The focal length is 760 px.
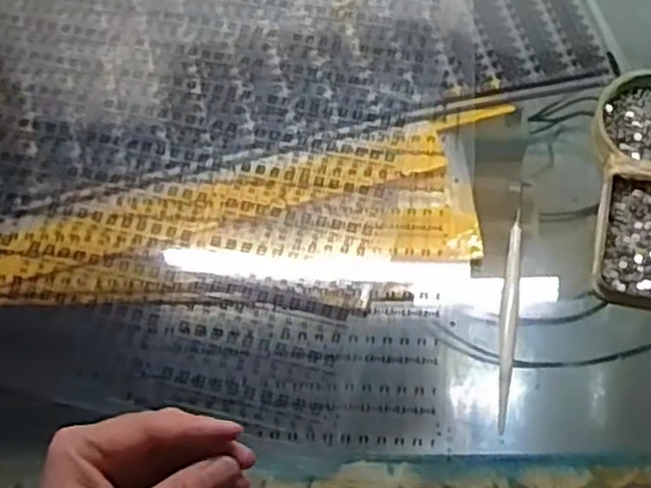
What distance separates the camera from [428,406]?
42.6 cm

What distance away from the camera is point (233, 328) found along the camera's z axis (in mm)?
460

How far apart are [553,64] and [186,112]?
264 millimetres

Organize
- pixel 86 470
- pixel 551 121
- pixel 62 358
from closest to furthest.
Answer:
pixel 86 470
pixel 62 358
pixel 551 121

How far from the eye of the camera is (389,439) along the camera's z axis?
1.384 feet

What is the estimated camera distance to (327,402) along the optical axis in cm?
43.5

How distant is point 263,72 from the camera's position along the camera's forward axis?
0.550 metres

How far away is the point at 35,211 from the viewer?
0.514 metres

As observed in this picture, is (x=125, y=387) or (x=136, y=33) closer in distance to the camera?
(x=125, y=387)

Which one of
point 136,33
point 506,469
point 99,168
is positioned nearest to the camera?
point 506,469

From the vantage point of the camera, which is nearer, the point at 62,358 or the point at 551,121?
the point at 62,358

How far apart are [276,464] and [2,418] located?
0.558 ft

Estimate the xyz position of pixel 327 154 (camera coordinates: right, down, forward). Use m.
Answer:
(0.002, -0.060, 0.511)

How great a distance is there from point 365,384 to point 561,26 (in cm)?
31.3

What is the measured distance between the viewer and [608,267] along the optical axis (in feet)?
1.493

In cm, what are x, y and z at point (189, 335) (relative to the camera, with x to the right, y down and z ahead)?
(-8.1, 5.5, 45.9)

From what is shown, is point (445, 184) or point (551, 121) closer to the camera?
point (445, 184)

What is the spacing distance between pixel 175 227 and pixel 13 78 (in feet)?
0.617

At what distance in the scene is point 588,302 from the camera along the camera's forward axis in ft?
2.032

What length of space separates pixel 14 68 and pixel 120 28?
0.081 meters

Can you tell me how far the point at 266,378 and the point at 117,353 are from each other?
92mm

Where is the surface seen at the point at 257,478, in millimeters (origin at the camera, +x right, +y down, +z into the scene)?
(-38, 133, 430)

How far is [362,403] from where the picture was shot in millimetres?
432
